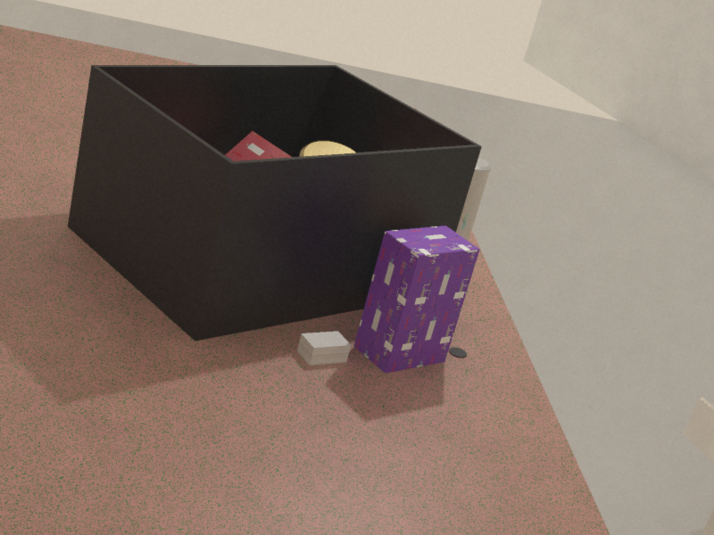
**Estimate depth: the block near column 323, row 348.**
Somewhere near 1.34 m.

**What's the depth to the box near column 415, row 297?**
1.34 m, roughly.

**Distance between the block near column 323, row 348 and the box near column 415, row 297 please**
Around 0.12 m.

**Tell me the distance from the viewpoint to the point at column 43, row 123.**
I'd estimate 1.83 m.

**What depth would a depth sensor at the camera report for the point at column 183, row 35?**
It's roughly 5.87 m from the lens.

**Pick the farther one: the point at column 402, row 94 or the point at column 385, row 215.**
The point at column 402, row 94 sits farther back.

